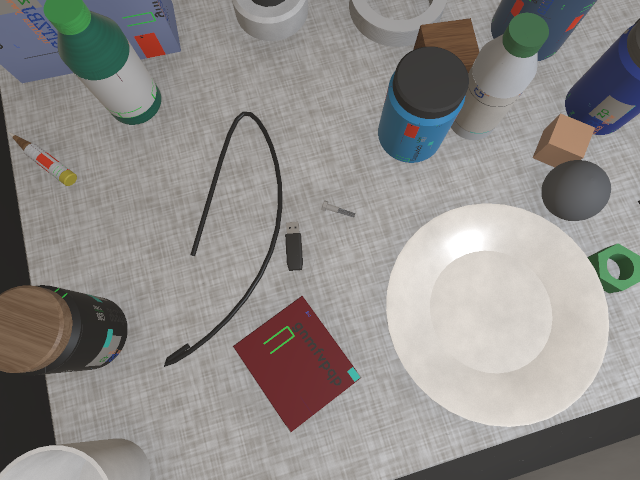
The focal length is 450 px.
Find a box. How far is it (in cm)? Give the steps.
Position in the image: (296, 363)
Opposite edges: (266, 322), (325, 404)
Size in the image = √((325 - 266)² + (404 - 322)²) = 101 px
Actual size ≈ 8.5 cm
Distance = focal length · actual size / size in the image = 450 · 8.5 / 101 = 37.9 cm
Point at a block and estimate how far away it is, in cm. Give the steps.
Position in the image: (563, 141)
Opposite edges: (542, 134), (585, 151)
Size in the image = √((585 - 542)² + (151 - 134)²) = 46 px
Actual size ≈ 4.4 cm
Distance = focal length · actual size / size in the image = 450 · 4.4 / 46 = 43.0 cm
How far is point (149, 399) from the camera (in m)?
0.410
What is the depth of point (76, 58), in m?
0.374
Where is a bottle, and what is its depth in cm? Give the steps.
Position in the image: (500, 76)
Opposite edges: (476, 58), (521, 92)
Size in the image = √((521 - 476)² + (92 - 58)²) = 56 px
Actual size ≈ 4.7 cm
Distance = focal length · actual size / size in the image = 450 · 4.7 / 56 = 37.8 cm
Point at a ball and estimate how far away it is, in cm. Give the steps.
Position in the image: (576, 190)
Opposite edges: (576, 160), (576, 220)
Size in the image = 220 - 160 = 60 px
Actual size ≈ 5.4 cm
Distance = focal length · actual size / size in the image = 450 · 5.4 / 60 = 40.5 cm
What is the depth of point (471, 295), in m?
0.425
